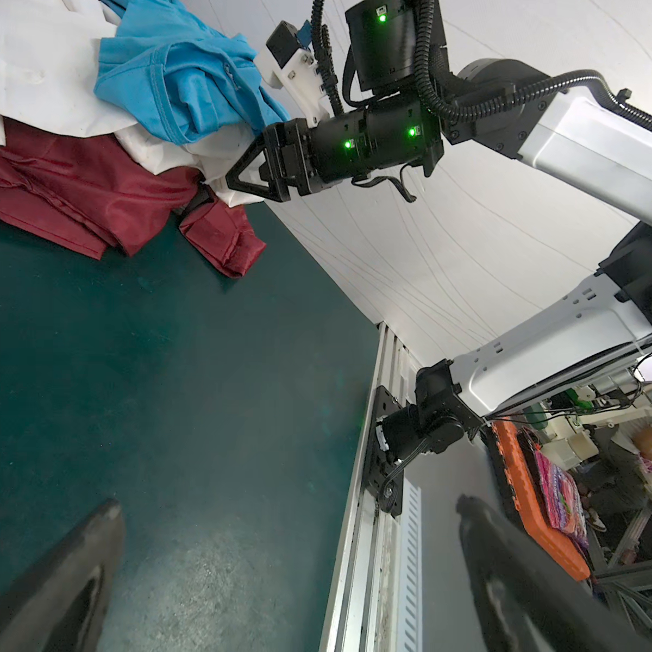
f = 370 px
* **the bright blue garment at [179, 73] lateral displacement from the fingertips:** Left 4 inches.
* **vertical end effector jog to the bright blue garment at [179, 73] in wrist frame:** Up 5 inches.
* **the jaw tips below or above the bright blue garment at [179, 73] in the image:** Below.
